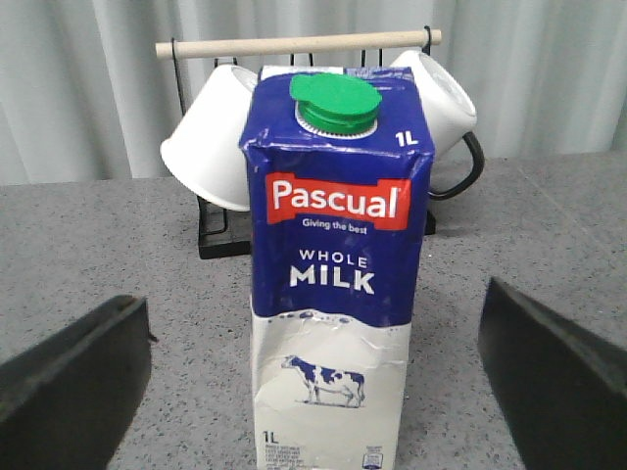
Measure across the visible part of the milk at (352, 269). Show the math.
Actual size ≈ 6.6 cm
Endpoints: (253, 269), (416, 269)
Size in pixels = 416 − 253 = 163 px
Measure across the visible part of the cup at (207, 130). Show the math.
Actual size ≈ 9.6 cm
Endpoints: (204, 198), (210, 75)
Size in pixels = √((210 − 204)² + (198 − 75)²) = 123 px
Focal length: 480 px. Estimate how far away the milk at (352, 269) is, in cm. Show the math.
Distance from the camera = focal length × actual size / size in pixels = 480 × 6.6 / 163 = 19.4 cm
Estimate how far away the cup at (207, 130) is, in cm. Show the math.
Distance from the camera = focal length × actual size / size in pixels = 480 × 9.6 / 123 = 37.5 cm
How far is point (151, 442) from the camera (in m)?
0.283
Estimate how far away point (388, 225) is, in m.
0.181
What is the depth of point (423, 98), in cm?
36.1
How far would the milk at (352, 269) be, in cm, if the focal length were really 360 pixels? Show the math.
Distance from the camera = focal length × actual size / size in pixels = 360 × 6.6 / 163 = 14.6 cm
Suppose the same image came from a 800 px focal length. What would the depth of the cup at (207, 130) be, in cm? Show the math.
Distance from the camera = focal length × actual size / size in pixels = 800 × 9.6 / 123 = 62.4 cm
